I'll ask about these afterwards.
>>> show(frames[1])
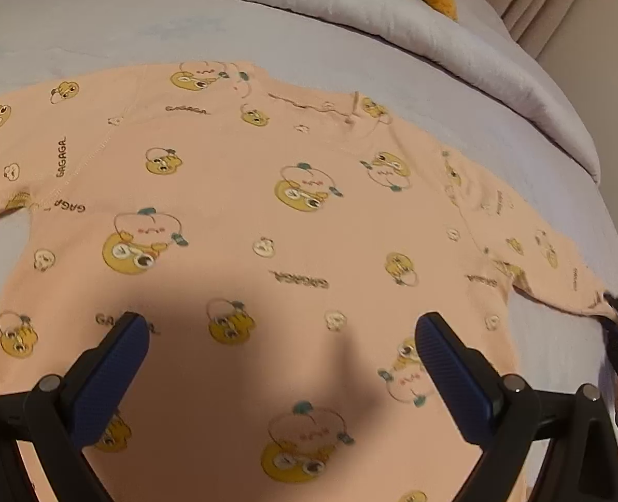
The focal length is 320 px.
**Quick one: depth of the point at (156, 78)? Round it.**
It's 19 centimetres away.

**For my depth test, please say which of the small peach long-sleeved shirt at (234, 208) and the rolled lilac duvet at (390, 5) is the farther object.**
The rolled lilac duvet is further.

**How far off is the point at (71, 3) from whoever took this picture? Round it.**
22 centimetres.

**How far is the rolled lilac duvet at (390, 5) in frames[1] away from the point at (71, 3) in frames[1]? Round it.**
They're about 43 centimetres apart.

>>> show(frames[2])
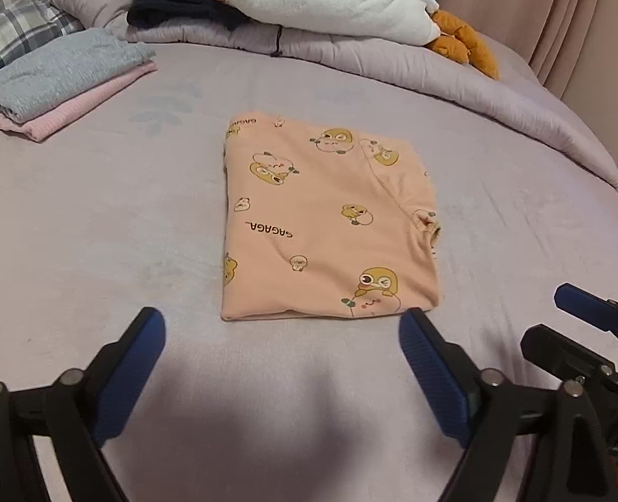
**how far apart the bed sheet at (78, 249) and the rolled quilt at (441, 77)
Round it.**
approx 63 centimetres

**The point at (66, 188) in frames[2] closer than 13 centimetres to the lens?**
No.

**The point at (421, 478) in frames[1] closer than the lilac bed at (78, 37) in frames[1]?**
Yes.

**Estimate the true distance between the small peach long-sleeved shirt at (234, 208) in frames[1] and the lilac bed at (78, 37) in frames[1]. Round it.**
It's about 26 centimetres.

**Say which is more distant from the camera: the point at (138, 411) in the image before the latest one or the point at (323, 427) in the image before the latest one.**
The point at (323, 427) in the image before the latest one is more distant.

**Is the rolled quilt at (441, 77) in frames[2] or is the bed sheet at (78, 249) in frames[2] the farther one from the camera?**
Probably the rolled quilt.

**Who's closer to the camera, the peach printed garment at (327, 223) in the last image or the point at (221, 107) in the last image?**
The nearer one is the peach printed garment at (327, 223) in the last image.

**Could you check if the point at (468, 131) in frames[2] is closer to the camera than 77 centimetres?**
Yes.

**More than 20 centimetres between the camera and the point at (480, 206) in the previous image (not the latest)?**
Yes.

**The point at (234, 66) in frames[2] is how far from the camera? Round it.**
About 45 centimetres.

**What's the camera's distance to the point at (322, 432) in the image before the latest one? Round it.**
14 centimetres, roughly.

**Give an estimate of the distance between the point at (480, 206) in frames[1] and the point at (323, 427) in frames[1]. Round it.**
The distance is about 23 centimetres.

